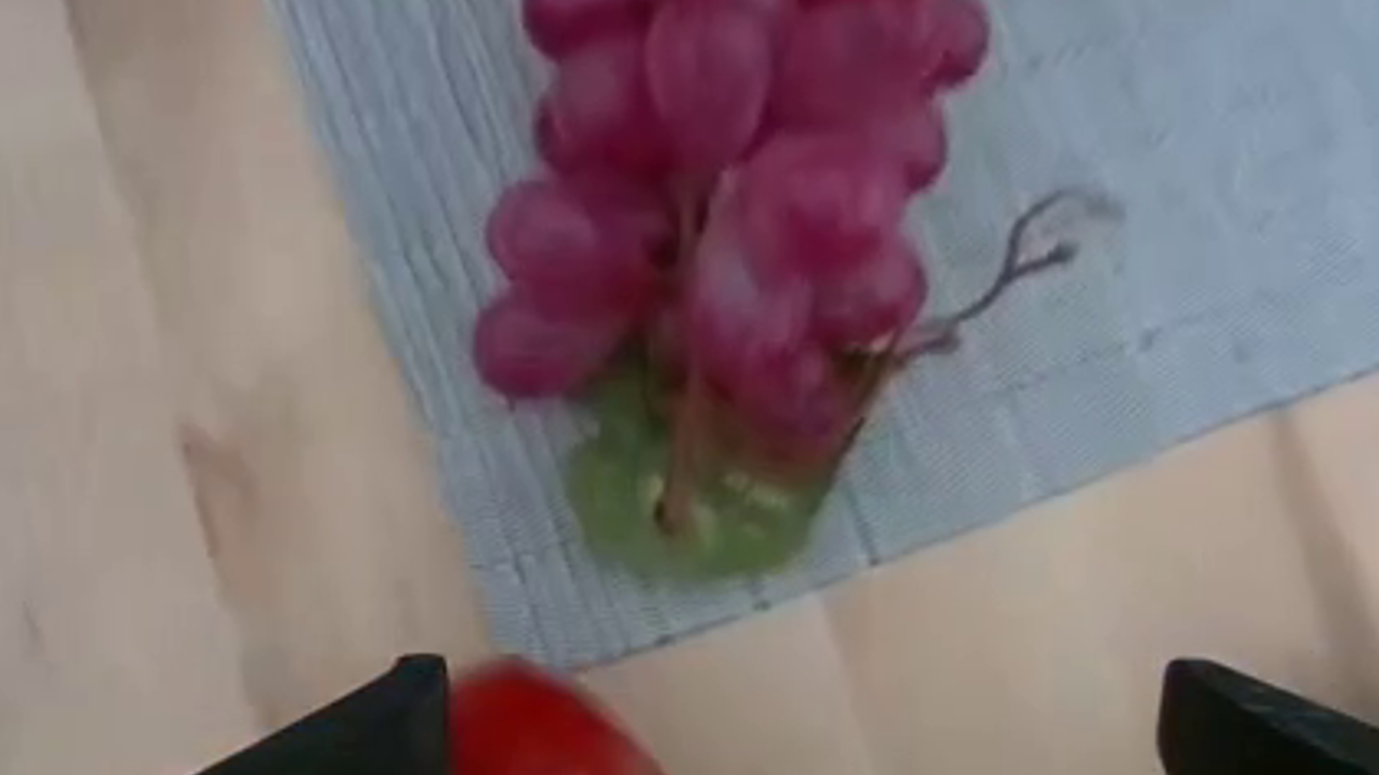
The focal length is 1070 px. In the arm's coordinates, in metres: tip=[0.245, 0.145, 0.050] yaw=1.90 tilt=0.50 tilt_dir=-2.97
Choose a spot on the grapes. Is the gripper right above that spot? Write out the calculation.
Grapes: pixel (733, 162)
Where the gripper would land: (756, 682)
Offset right in the image ~ -0.008 m
Offset up in the image ~ 0.068 m
Image right, in the arm's axes = (cos(yaw), sin(yaw)) = (cos(1.90), sin(1.90)) = (-0.323, 0.946)
Image up, in the arm's axes = (-sin(yaw), cos(yaw)) = (-0.946, -0.323)
Move = offset right * image right + offset up * image up = -0.008 * (-0.323, 0.946) + 0.068 * (-0.946, -0.323) = (-0.062, -0.030) m
Target = tip + move = (0.245, 0.145) + (-0.062, -0.030) = (0.183, 0.115) m
Length of the move = sqrt((-0.062)**2 + (-0.030)**2) = 0.069 m
Lined up (within 0.02 m)? 0.069 >= 0.02, so no
